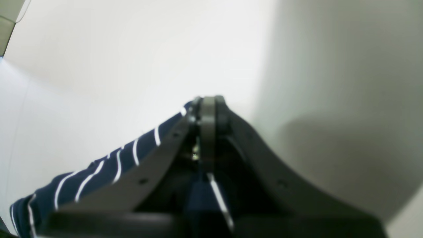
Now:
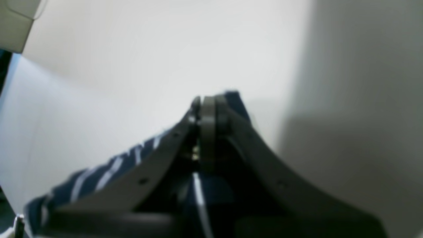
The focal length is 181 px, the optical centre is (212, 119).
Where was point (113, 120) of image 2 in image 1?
[97, 124]
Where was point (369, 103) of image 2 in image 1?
[327, 108]
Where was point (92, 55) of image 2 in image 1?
[76, 60]
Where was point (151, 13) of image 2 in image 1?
[136, 21]
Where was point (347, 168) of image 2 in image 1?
[310, 165]
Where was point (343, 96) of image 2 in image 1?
[306, 102]
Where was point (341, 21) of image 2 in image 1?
[305, 36]
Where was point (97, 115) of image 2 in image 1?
[81, 119]
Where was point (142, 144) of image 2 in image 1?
[126, 147]
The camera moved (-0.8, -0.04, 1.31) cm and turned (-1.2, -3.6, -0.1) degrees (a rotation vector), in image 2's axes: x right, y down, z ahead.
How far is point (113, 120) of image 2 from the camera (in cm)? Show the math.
Same point in image 1: (97, 124)
Lens distortion: small
Without the rotation = (97, 124) rotated by (1.2, 3.6, 0.1) degrees = (112, 120)
Parallax in x = 112 - 113 = -1 px, too small to triangulate
Estimated depth ~ 24.3 cm
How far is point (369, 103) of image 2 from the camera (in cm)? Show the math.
Same point in image 1: (327, 108)
Lens distortion: small
Without the rotation = (327, 108) rotated by (1.2, 3.6, 0.1) degrees = (344, 104)
Parallax in x = 344 - 369 = -25 px
Pixels from centre = 344 - 212 = 132 px
Depth = (focal length * move right - pixels from centre * move ahead) / parallax = (181 * (-0.8) - 132 * 1.31) / (-25) = (-144.8 - 172.92) / (-25) = -317.72 / (-25) = 12.7 cm
